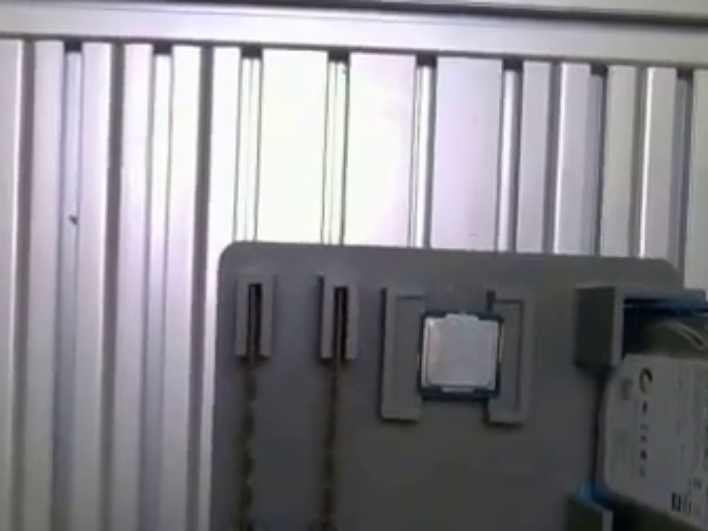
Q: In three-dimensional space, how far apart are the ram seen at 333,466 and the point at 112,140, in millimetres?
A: It's about 174 mm.
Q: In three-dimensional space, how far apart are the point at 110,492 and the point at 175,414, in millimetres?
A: It's about 46 mm.
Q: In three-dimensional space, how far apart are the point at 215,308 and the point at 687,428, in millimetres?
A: It's about 193 mm.
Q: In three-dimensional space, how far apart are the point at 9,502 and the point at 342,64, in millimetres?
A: It's about 246 mm.
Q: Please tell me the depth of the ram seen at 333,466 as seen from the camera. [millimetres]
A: It's 361 mm away.
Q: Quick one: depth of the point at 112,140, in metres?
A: I'd estimate 0.366 m.
